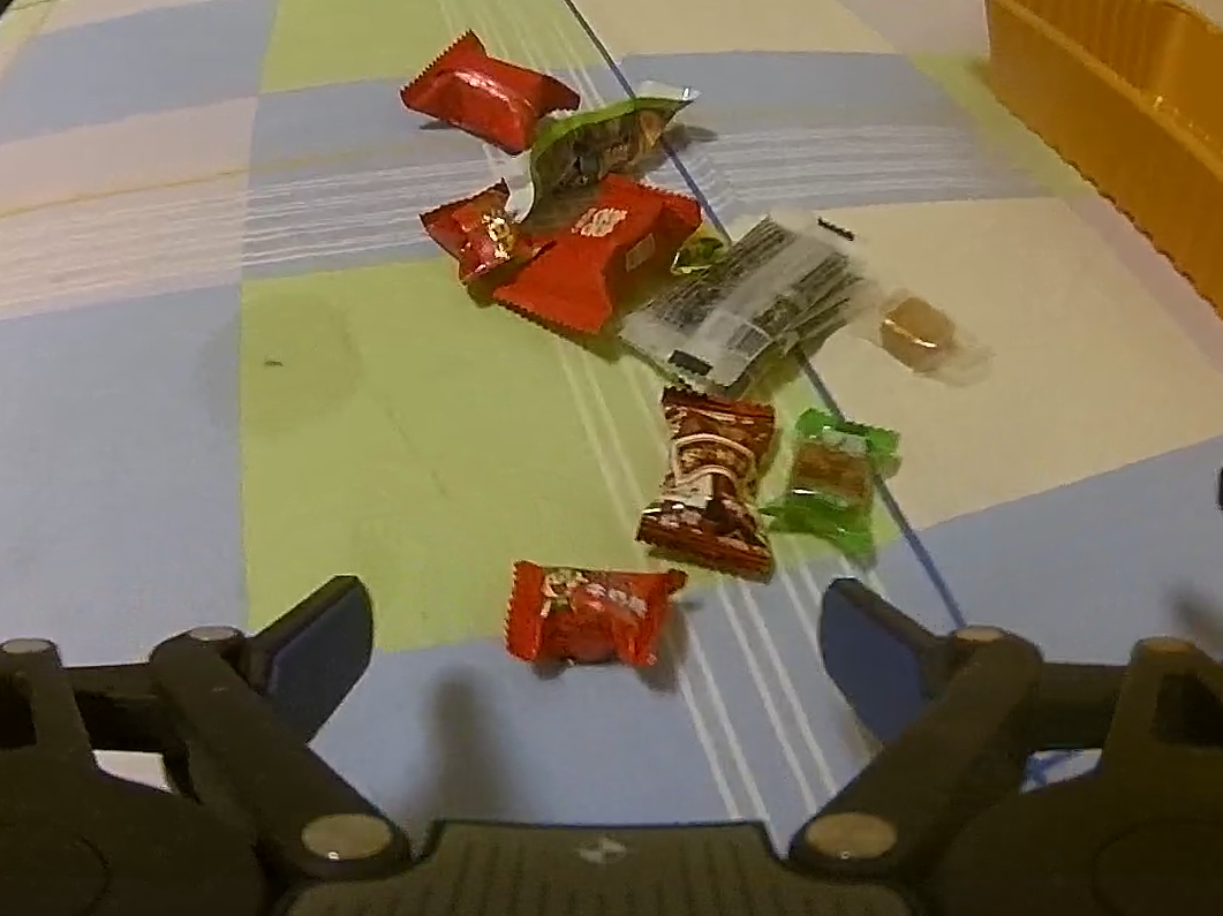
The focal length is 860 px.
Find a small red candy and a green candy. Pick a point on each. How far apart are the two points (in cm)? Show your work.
Small red candy: at (594, 613), depth ≈ 18.8 cm
Green candy: at (835, 479), depth ≈ 22.4 cm
Difference in the image plane ≈ 6.9 cm
Depth difference = 22.4 - 18.8 = 3.6 cm
Total distance = √(difference in the image plane² + depth difference²) = √(6.9² + 3.6²) = 7.8 cm
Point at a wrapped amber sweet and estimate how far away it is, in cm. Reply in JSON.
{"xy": [921, 333], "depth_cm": 26.9}
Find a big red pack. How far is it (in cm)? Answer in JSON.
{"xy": [604, 252], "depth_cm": 26.7}
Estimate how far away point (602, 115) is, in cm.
32.4
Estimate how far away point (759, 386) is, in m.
0.266
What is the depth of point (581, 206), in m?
0.296
